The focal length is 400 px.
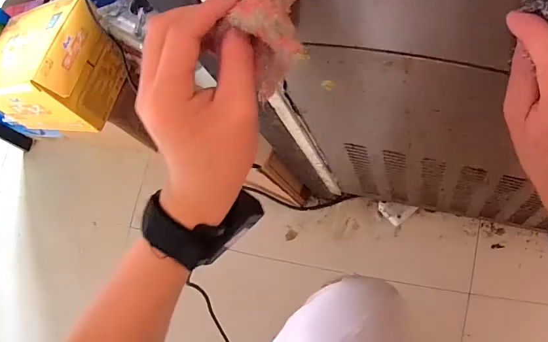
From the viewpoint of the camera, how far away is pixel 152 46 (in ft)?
0.721

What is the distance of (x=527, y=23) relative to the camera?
0.163 meters

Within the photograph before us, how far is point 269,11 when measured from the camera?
0.737 feet

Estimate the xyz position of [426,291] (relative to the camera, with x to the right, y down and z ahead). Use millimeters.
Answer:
(278, 223, 681)

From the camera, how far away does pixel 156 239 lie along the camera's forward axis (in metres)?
0.267

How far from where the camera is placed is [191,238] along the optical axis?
0.866 feet

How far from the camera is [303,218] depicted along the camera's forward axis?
808mm

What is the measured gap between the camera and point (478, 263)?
65.5 centimetres

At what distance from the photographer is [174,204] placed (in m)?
0.269

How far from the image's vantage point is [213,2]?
22.0cm
